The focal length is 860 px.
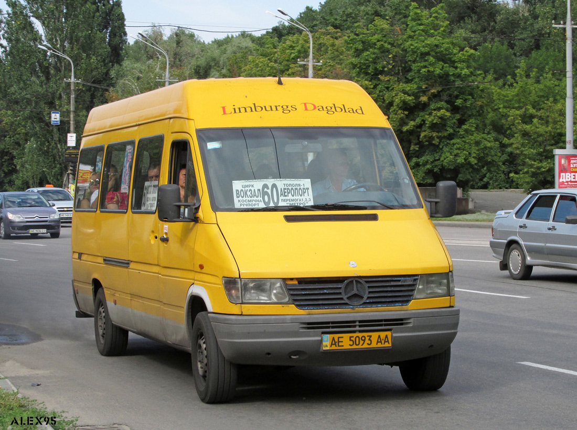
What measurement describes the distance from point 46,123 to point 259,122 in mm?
58460

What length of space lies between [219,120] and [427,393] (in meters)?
2.76

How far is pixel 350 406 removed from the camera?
6.35 metres

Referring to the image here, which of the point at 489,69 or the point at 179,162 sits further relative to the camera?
the point at 489,69

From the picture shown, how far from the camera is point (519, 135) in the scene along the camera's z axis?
133 feet

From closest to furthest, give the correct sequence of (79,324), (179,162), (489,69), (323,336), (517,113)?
(323,336), (179,162), (79,324), (517,113), (489,69)

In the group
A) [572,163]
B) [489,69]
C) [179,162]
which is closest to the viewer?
[179,162]

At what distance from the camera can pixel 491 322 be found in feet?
34.9

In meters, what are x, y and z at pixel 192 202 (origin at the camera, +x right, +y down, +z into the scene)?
(-0.76, -0.09, 6.78)

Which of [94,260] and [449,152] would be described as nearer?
[94,260]

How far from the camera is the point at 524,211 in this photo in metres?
15.8

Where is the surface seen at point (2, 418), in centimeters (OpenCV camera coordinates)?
(-177, 126, 535)

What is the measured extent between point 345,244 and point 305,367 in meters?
2.14

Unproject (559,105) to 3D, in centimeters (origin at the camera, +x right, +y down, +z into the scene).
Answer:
(1305, -527, 4141)

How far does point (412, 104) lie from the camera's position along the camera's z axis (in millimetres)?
43812

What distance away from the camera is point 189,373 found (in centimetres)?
783

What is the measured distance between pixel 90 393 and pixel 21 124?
59.7m

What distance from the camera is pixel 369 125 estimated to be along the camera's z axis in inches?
292

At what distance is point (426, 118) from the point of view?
141 ft

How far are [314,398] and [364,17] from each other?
63.9m

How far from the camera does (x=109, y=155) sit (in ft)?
30.3

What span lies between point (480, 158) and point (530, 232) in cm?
2880

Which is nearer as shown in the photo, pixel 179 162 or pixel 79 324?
pixel 179 162
